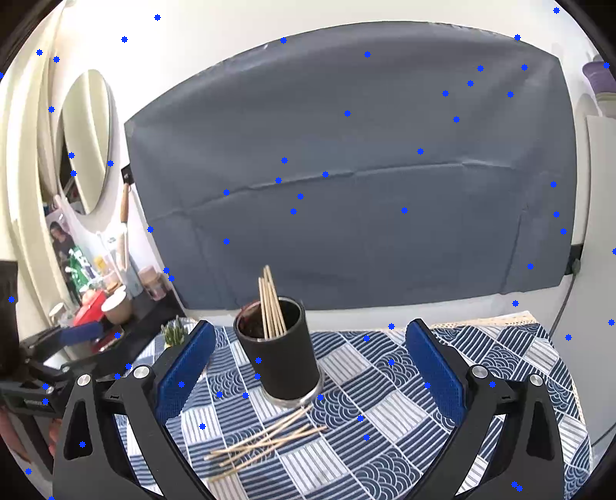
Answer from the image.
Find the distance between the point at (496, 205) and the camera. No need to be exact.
34 cm.

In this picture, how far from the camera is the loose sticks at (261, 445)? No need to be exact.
27 cm.

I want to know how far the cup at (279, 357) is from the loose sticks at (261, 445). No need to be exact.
16 cm.

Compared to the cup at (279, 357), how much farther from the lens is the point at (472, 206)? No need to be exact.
7 cm.

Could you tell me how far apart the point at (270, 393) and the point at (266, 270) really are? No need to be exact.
20 cm.

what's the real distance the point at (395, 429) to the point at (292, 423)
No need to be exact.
16 cm.

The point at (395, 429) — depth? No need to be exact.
26 cm.

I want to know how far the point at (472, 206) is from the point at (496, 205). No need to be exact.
6 cm.

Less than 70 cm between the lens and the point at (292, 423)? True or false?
True.

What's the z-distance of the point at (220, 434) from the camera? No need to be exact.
29 cm.

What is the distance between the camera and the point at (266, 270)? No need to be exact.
36 cm.

